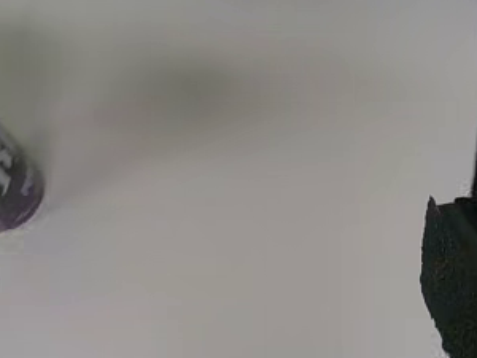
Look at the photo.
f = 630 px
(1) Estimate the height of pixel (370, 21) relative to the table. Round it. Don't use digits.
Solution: zero centimetres
